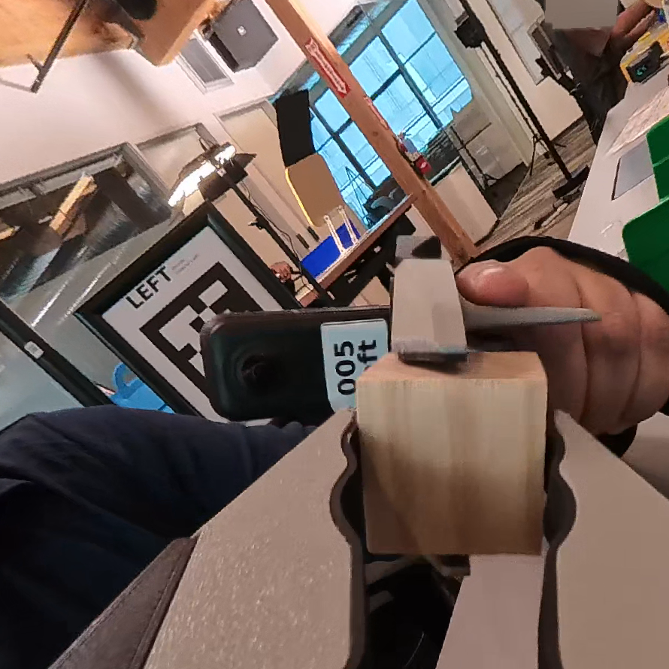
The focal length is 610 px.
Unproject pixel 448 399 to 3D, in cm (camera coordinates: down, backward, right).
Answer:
(1.4, -11.6, 2.3)

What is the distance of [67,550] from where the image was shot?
399mm

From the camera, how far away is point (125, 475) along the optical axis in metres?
0.446

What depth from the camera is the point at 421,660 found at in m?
0.455

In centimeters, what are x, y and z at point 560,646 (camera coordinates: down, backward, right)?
(3.9, -6.4, 2.7)

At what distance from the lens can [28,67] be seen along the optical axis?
16.823ft

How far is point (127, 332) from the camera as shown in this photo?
95.9 cm

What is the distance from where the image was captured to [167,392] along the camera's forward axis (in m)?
0.959

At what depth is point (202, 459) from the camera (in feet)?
1.540

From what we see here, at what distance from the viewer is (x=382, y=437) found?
4.76 inches

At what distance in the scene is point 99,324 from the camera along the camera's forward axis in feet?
3.133
